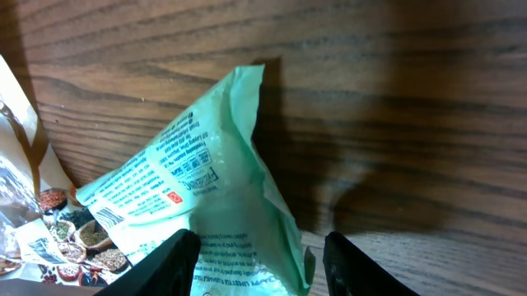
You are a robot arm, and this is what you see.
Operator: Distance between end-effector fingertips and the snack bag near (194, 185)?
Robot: From the fingertips, the distance to the snack bag near (194, 185) comes to 1.2 inches.
